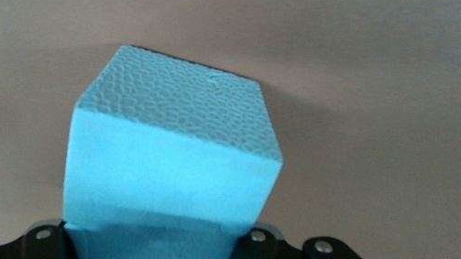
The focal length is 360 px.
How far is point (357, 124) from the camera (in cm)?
15.7
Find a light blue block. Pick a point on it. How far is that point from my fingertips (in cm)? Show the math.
Where the fingertips would meet: at (160, 214), depth ~ 16.4 cm
Light blue block: at (174, 162), depth ~ 9.9 cm
Ahead = object depth - fingertip depth = 9.9 - 16.4 = -6.5 cm
Right of the fingertips ~ 0.8 cm
Down from the fingertips ~ -3.9 cm
Total distance = sqrt(ahead**2 + right**2 + down**2) = sqrt((-6.5)**2 + 0.8**2 + (-3.9)**2) = 7.6 cm
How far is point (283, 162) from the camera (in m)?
0.167
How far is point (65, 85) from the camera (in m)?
0.162
